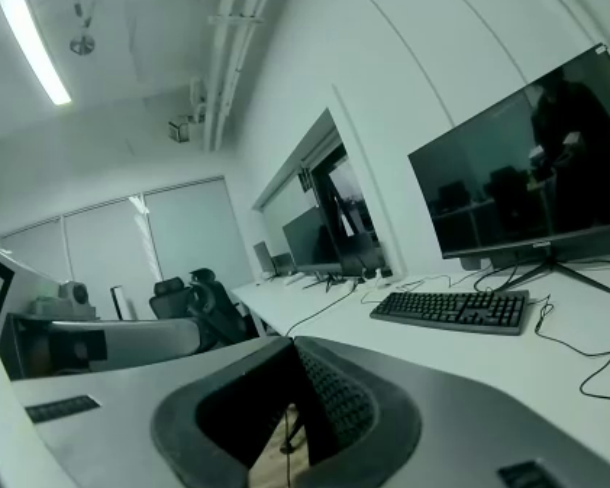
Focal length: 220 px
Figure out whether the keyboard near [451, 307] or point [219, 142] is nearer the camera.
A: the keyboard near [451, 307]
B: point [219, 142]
A: the keyboard near [451, 307]
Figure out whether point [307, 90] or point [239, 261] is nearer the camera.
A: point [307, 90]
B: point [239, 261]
A: point [307, 90]
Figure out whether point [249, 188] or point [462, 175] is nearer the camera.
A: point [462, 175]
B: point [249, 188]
A: point [462, 175]
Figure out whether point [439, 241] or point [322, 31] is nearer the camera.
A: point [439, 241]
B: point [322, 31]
A: point [439, 241]
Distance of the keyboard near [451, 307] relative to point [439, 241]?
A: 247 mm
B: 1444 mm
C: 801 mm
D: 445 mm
A: 247 mm
